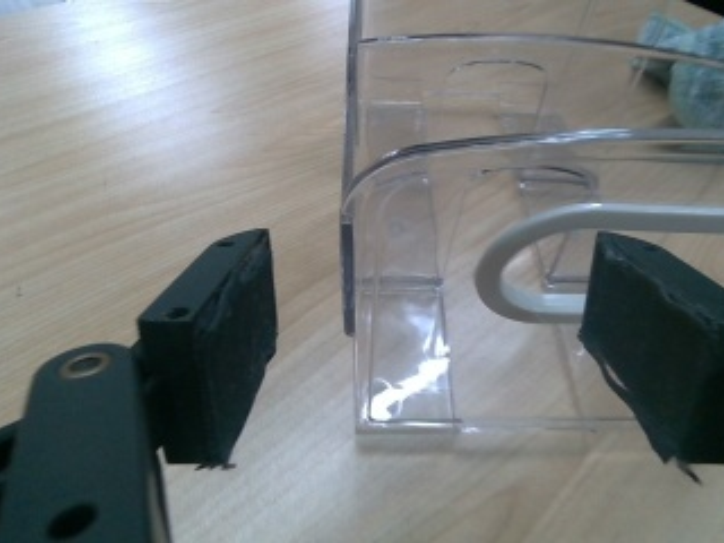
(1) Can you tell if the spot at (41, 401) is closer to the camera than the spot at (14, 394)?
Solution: yes
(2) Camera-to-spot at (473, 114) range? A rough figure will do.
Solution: ~34 centimeters
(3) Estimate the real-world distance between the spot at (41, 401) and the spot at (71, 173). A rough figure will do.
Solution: ~27 centimeters
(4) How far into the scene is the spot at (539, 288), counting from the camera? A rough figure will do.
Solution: ~25 centimeters
